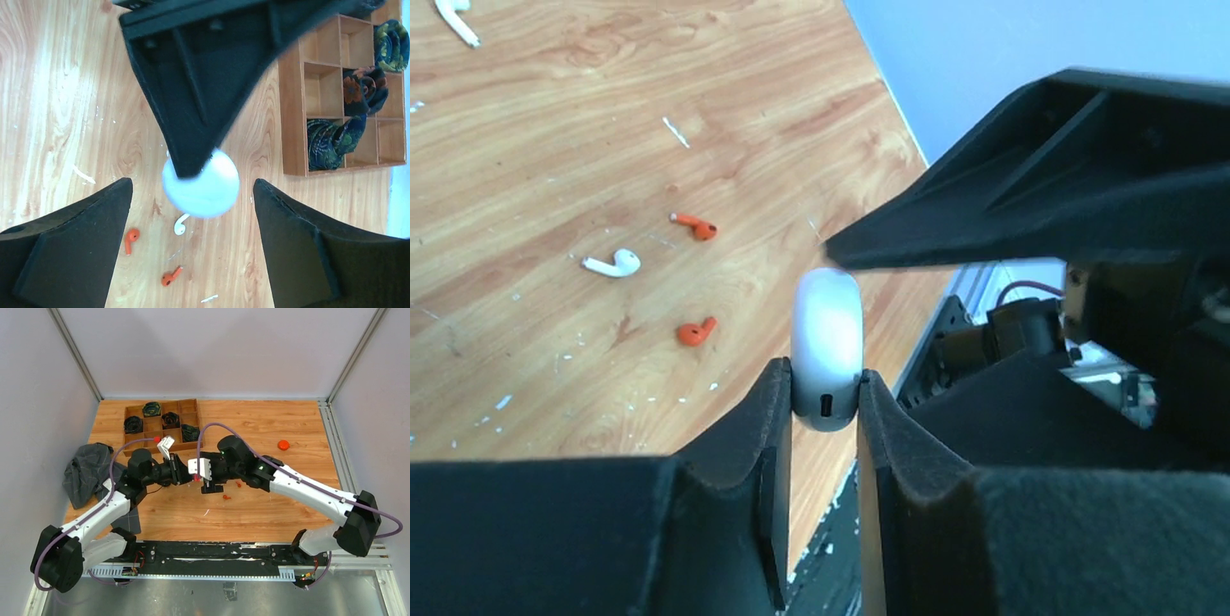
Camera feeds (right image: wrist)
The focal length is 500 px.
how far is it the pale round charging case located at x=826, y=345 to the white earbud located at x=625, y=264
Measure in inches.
8.5 in
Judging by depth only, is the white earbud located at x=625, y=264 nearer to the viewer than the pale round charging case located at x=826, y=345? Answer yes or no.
no
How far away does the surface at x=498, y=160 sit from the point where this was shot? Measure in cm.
26.8 cm
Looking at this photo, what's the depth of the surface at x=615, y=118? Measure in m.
0.331 m
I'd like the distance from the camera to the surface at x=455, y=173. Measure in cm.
25.1 cm
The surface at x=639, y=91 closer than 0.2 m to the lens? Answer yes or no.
no
